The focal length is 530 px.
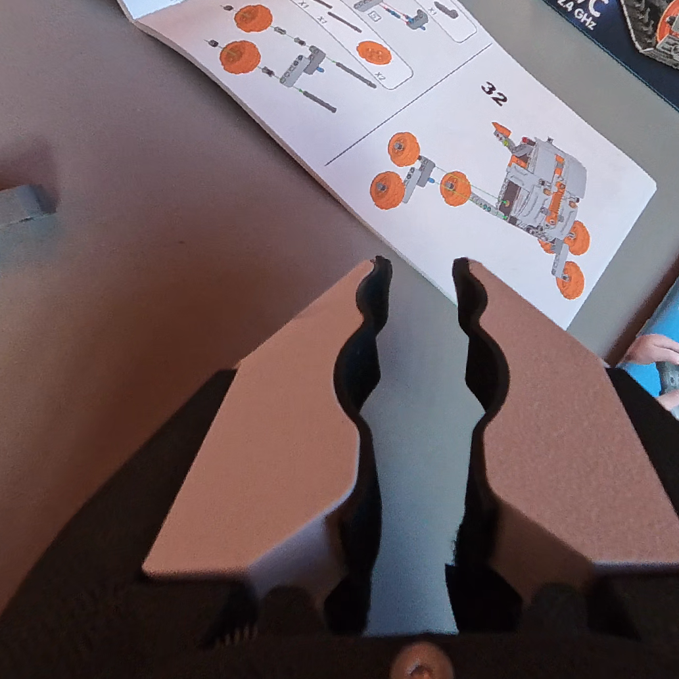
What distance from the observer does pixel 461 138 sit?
0.670ft

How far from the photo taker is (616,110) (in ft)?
0.765

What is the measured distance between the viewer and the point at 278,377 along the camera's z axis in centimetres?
9.7

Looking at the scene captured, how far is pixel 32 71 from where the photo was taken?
180mm

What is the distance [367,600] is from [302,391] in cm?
7.6

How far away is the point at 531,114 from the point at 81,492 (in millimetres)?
214

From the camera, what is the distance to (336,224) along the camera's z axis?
18.1 cm

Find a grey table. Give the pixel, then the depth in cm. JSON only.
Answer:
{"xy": [5, 430], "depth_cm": 14.3}

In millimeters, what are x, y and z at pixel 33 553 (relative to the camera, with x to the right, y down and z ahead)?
(-64, 47, 134)

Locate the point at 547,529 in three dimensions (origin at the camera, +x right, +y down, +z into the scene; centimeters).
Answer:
(2.7, 2.4, 6.5)

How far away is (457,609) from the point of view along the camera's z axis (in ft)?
0.465

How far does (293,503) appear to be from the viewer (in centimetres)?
7.5

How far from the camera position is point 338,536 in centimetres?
7.2
